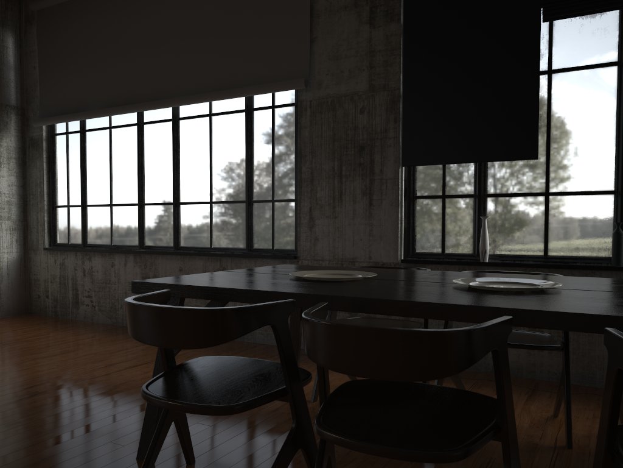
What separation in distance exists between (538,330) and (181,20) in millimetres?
5187

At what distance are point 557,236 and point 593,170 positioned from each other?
2.00ft

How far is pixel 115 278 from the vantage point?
716 cm

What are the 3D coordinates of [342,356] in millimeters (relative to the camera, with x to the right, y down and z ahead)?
(103, 345, 1780)

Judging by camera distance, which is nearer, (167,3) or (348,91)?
(348,91)

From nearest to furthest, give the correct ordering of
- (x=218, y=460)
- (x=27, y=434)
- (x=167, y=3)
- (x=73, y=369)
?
(x=218, y=460) < (x=27, y=434) < (x=73, y=369) < (x=167, y=3)

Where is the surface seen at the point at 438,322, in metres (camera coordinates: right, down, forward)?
(1.19, 0.66, 5.05)

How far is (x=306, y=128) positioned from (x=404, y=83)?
1.11m

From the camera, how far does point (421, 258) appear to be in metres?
5.17

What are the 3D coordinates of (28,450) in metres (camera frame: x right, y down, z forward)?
(-1.65, 1.16, 3.14)

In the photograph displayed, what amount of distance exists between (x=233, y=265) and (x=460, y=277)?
3.42 meters

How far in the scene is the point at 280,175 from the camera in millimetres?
5958

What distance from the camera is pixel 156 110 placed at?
682cm

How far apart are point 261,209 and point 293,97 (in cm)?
128

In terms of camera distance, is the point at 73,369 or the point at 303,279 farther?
the point at 73,369

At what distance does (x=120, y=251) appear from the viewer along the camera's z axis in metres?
7.02

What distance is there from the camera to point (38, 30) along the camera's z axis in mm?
7666

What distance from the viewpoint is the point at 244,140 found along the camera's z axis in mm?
6183

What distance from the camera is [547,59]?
181 inches

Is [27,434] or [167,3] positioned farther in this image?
[167,3]

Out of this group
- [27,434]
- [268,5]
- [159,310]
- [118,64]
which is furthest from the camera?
[118,64]

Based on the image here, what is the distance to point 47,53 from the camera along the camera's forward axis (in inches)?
300

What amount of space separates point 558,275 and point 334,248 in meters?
2.39
